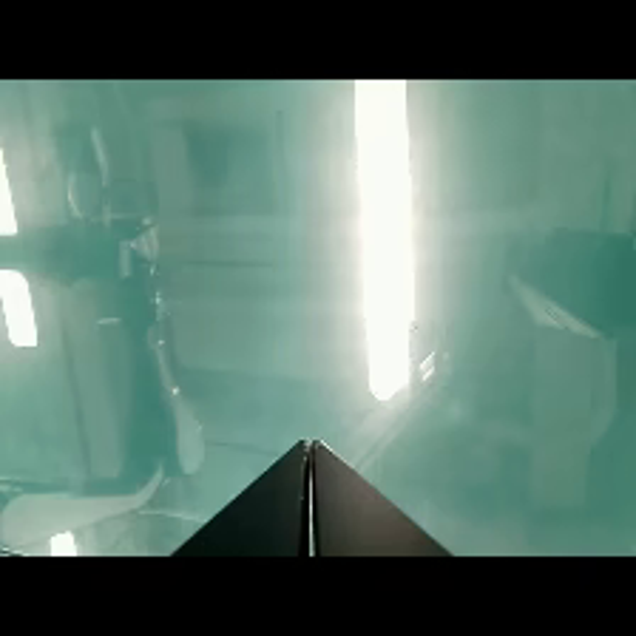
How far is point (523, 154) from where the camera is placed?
9.88 inches

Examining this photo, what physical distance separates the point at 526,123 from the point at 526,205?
3.1cm

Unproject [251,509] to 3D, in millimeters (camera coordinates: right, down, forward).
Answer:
(-6, 35, 147)

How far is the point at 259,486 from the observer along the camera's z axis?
6.31 inches

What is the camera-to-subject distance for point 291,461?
0.585ft

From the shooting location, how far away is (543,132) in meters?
0.245

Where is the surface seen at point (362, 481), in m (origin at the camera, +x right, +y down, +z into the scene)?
(0.022, 0.032, 0.164)

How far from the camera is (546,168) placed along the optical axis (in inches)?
9.80

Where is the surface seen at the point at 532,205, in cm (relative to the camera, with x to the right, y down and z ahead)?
(10.0, -5.8, 25.5)

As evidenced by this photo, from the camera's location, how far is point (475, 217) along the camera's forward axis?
26.7 cm

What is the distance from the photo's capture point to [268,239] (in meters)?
0.312

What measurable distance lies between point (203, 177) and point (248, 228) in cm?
3.4

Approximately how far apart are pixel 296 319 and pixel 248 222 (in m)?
0.052

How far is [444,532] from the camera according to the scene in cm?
32.0

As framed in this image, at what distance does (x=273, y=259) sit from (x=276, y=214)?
22mm

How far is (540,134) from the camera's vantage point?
24.6 cm
